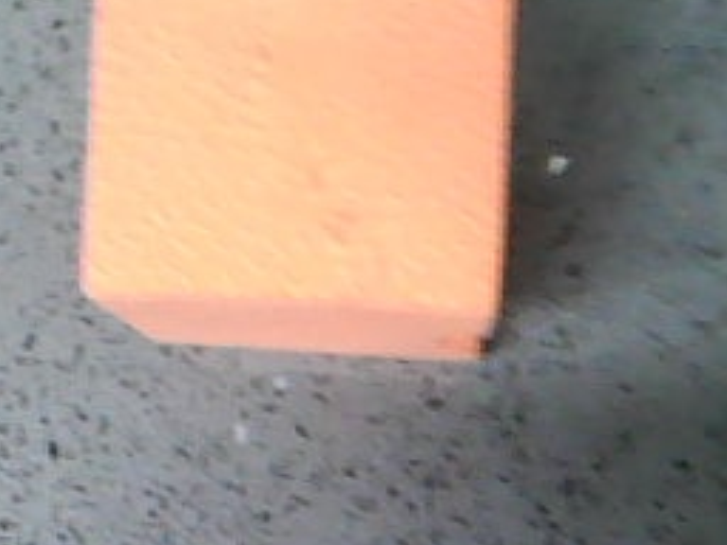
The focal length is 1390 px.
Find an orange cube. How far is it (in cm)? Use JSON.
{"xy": [302, 49], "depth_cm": 19.9}
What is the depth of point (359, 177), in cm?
19.6
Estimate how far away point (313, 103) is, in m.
0.198
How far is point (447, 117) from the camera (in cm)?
19.6
